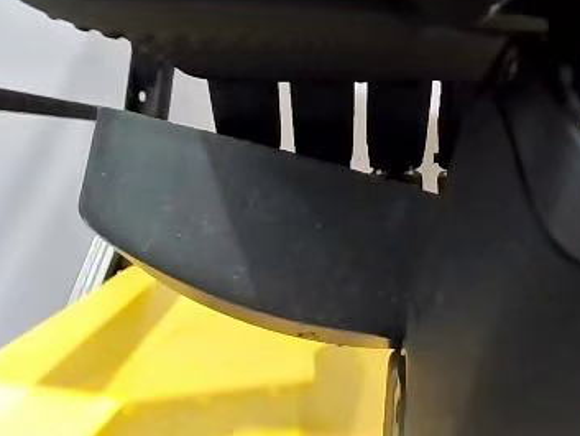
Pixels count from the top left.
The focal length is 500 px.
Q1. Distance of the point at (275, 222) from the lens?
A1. 8.8 cm.

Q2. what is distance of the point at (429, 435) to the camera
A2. 7.9 cm.

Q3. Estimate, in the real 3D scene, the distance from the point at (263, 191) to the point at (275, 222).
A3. 0.6 cm.

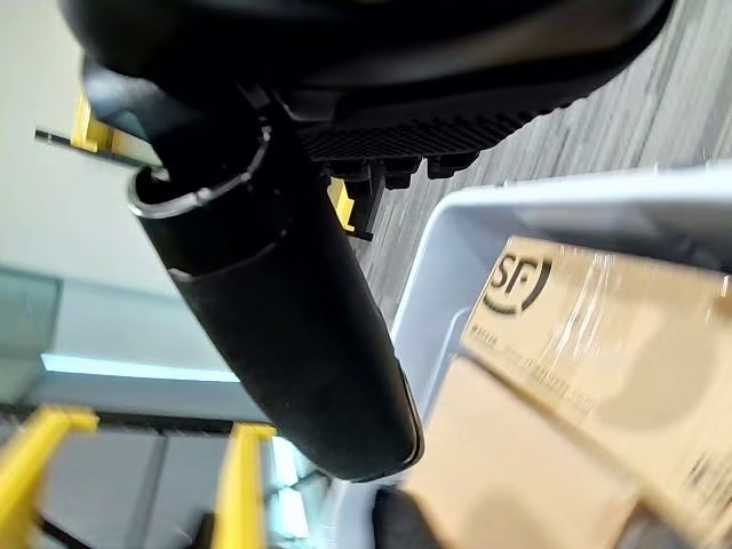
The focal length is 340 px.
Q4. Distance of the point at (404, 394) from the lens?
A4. 8.3 cm.

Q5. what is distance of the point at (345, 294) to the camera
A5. 6.3 cm.

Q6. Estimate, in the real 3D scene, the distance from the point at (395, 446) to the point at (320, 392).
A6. 2.8 cm.

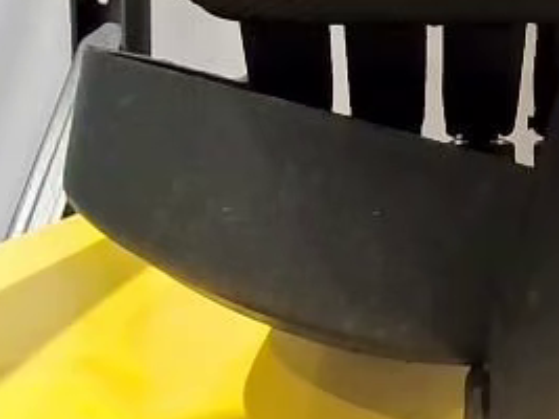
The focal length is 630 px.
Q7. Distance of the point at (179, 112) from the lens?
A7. 8.8 cm.

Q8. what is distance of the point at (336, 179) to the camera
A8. 8.0 cm.

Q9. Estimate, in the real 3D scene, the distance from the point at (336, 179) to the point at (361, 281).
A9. 1.3 cm.

